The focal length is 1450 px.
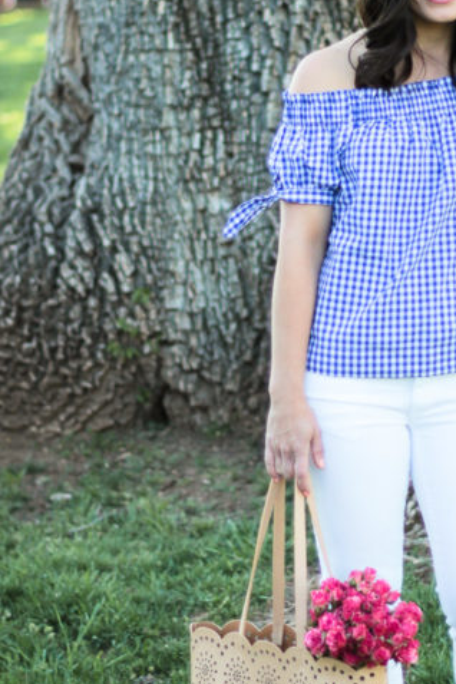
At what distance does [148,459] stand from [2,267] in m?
0.89

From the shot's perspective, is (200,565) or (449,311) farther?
(200,565)

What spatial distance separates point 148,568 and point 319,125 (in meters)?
2.10

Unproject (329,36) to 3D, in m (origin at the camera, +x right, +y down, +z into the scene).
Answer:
(0.34, -1.02, 4.79)

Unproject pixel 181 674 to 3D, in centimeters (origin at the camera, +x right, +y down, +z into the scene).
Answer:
(-12, 87, 388)

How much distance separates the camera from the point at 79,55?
5222 mm

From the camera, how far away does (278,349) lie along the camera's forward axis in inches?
107

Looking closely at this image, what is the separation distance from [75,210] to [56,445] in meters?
0.84

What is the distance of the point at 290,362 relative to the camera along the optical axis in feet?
8.84

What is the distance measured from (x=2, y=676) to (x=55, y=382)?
61.6 inches

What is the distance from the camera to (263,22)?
15.7 ft

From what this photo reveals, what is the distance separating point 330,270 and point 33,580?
203 cm

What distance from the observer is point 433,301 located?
8.84ft

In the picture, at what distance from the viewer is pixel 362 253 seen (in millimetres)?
2707

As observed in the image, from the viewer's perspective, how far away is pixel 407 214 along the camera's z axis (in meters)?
2.70

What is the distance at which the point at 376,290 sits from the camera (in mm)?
2702

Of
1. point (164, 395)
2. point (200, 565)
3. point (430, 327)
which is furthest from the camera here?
point (164, 395)

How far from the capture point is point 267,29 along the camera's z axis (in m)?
4.80

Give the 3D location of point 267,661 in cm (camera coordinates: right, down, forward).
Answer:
(7, 56, 257)

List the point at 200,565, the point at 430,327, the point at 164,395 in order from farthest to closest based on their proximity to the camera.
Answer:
the point at 164,395, the point at 200,565, the point at 430,327

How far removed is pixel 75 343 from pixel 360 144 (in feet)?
8.78

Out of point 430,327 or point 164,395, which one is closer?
point 430,327
